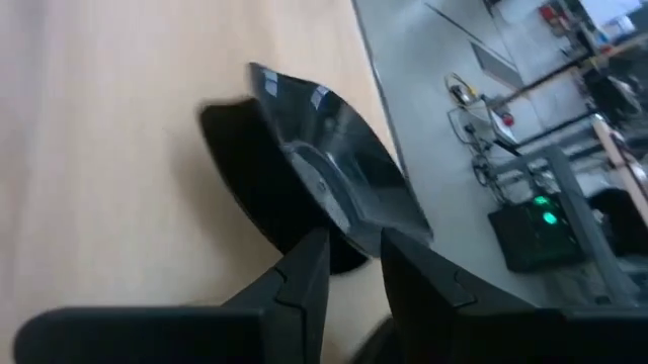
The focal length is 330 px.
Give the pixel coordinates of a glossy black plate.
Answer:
(325,187)

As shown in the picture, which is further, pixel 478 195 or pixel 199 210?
pixel 478 195

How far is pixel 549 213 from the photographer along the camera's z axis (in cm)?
230.5

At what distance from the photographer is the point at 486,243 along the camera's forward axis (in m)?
2.39

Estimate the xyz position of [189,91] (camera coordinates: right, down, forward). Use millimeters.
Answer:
(-62, -42, 151)

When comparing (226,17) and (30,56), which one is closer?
(30,56)

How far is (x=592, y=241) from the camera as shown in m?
2.12

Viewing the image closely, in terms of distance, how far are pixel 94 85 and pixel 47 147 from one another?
0.03m

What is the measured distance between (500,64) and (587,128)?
1.85 meters

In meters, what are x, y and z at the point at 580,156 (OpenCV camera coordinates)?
(1.972, -0.208, 2.505)

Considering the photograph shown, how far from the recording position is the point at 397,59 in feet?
8.67

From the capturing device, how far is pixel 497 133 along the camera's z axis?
310.7cm

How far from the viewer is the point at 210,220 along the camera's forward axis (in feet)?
0.44

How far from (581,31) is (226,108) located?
3301mm

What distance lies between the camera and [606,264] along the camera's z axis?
206.5 centimetres

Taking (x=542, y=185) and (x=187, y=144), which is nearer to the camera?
(x=187, y=144)

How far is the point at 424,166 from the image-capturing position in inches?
89.88

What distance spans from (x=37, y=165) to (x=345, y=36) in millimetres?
215
